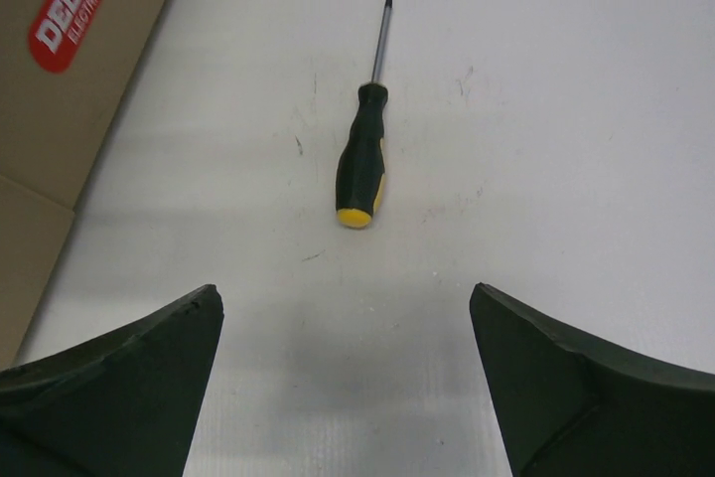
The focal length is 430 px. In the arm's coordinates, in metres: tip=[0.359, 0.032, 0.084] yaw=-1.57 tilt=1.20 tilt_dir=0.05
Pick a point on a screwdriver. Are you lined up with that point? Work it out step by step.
Screwdriver: at (360, 159)
Where the gripper would land if lowered straight down: (366, 322)
Gap right in the image ≈ 0.001 m
Gap up in the image ≈ 0.079 m
Image right, in the arm's axes = (cos(yaw), sin(yaw)) = (cos(-1.57), sin(-1.57)) = (0.001, -1.000)
Image up, in the arm's axes = (-sin(yaw), cos(yaw)) = (1.000, 0.001)
Move = gap right × image right + gap up × image up = 0.001 × (0.001, -1.000) + 0.079 × (1.000, 0.001) = (0.079, -0.001) m
Target = tip + move = (0.359, 0.032) + (0.079, -0.001) = (0.438, 0.031) m
Length of the move = √(0.079² + (-0.001)²) = 0.079 m
Lined up (within 0.02 m)? 0.079 ≥ 0.02, so no
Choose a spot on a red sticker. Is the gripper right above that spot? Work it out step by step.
Red sticker: at (64, 31)
Where the gripper would land if lowered straight down: (366, 322)
Gap right in the image ≈ -0.141 m
Gap up in the image ≈ 0.135 m
Image right, in the arm's axes = (cos(yaw), sin(yaw)) = (cos(-1.57), sin(-1.57)) = (0.001, -1.000)
Image up, in the arm's axes = (-sin(yaw), cos(yaw)) = (1.000, 0.001)
Move = gap right × image right + gap up × image up = -0.141 × (0.001, -1.000) + 0.135 × (1.000, 0.001) = (0.135, 0.141) m
Target = tip + move = (0.359, 0.032) + (0.135, 0.141) = (0.494, 0.173) m
Length of the move = √(0.135² + 0.141²) = 0.195 m
Lined up (within 0.02 m)? 0.195 ≥ 0.02, so no
